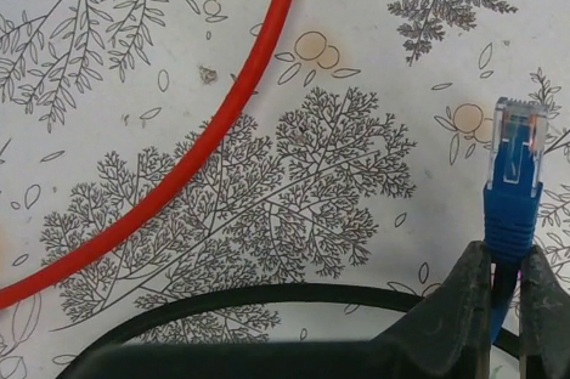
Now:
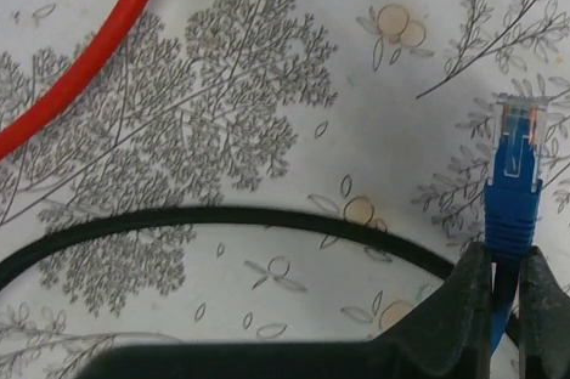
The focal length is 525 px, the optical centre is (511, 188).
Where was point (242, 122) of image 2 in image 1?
[326, 213]
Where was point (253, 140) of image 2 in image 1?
[336, 230]
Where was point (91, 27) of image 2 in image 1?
[192, 127]
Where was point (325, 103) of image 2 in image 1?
[404, 195]
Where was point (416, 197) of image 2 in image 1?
hidden
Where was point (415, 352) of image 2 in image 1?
on the gripper
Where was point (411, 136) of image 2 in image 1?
hidden
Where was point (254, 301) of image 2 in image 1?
out of view
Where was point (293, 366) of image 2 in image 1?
on the gripper
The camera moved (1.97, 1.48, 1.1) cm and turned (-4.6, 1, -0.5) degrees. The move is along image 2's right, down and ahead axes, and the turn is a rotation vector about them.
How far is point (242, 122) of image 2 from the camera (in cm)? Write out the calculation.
Same point in image 1: (326, 213)
Lens distortion: small
Without the rotation = (326, 213) rotated by (4.6, -1, 0.5) degrees = (316, 169)
Disparity in x = 316 − 242 = 74 px
Pixels from centre = 316 − 511 = -195 px
Depth = (focal length × move right − pixels from centre × move ahead) / disparity = (525 × 1.97 − (-195) × 1.1) / 74 = (1034.25 − (-214.5)) / 74 = 1248.75 / 74 = 16.9 cm
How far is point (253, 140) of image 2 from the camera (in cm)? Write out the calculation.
Same point in image 1: (336, 230)
Lens distortion: small
Without the rotation = (336, 230) rotated by (4.6, -1, 0.5) degrees = (326, 186)
Disparity in x = 326 − 253 = 73 px
Pixels from centre = 326 − 511 = -185 px
Depth = (focal length × move right − pixels from centre × move ahead) / disparity = (525 × 1.97 − (-185) × 1.1) / 73 = (1034.25 − (-203.5)) / 73 = 1237.75 / 73 = 17.0 cm
